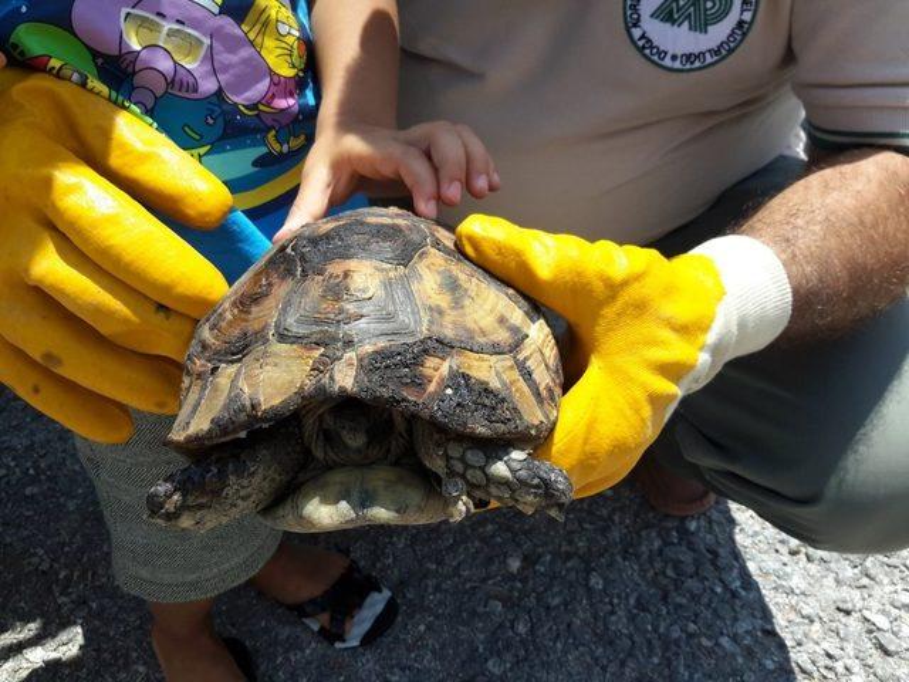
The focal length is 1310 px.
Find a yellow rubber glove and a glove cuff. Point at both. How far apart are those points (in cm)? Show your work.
Yellow rubber glove: pixel (634, 330), depth ~ 65.7 cm
Glove cuff: pixel (743, 303), depth ~ 66.4 cm
Gap in the image plane ~ 5.8 cm
Depth gap = 66.4 - 65.7 = 0.7 cm
Distance = sqrt(gap in the image plane**2 + depth gap**2) = sqrt(5.8**2 + 0.7**2) = 5.8 cm
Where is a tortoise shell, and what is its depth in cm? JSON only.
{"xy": [371, 337], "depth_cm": 62.1}
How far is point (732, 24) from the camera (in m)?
0.736
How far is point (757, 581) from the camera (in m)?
0.889
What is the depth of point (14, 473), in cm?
96.7
